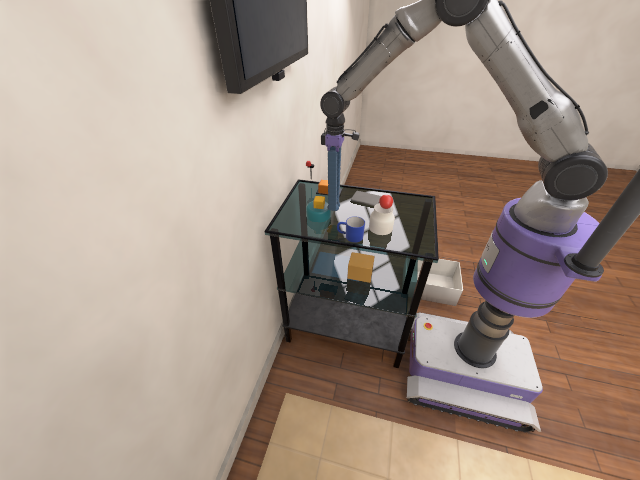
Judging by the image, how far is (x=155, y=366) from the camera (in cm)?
78.0

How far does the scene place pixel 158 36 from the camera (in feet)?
2.058

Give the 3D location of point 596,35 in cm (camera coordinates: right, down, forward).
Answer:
(259.8, -192.2, 283.6)

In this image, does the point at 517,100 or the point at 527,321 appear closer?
the point at 517,100

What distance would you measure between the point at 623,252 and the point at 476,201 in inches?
45.25

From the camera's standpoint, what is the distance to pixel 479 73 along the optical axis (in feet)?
10.661

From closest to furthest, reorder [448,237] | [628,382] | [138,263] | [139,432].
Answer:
[138,263], [139,432], [628,382], [448,237]

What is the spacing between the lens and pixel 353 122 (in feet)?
10.946

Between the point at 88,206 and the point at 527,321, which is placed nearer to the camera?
the point at 88,206

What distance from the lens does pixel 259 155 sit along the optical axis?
1177 mm

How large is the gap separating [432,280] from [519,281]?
1.174 m

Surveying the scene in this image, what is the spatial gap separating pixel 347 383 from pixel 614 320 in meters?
1.766

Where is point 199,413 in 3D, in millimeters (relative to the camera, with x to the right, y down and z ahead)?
(-415, 597, 1039)

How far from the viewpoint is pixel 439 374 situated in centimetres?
147.1

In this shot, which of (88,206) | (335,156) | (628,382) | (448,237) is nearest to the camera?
(88,206)

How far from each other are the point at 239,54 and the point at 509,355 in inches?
67.25

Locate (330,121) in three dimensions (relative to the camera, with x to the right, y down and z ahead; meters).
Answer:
(0.036, -0.409, 1.041)

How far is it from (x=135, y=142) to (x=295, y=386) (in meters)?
1.430

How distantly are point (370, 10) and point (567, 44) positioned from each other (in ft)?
6.402

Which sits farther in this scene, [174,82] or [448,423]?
[448,423]

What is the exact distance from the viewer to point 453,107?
3.516 metres

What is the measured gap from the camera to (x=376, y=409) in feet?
5.017

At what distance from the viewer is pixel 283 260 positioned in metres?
1.679
